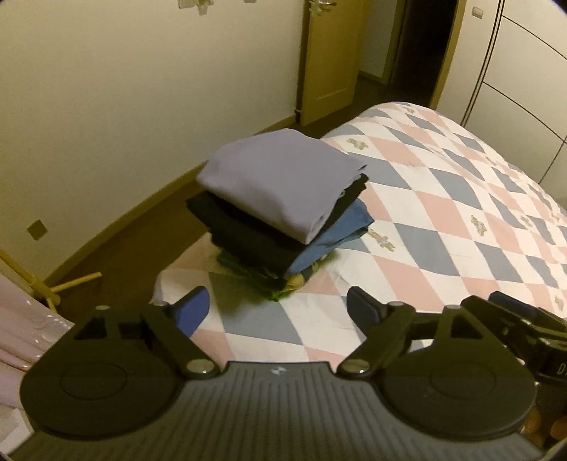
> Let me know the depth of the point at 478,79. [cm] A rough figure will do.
From the lens, the point at 478,79 is about 136 centimeters away.
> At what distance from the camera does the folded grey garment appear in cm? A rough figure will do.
The distance from the camera to the folded grey garment is 38 centimeters.
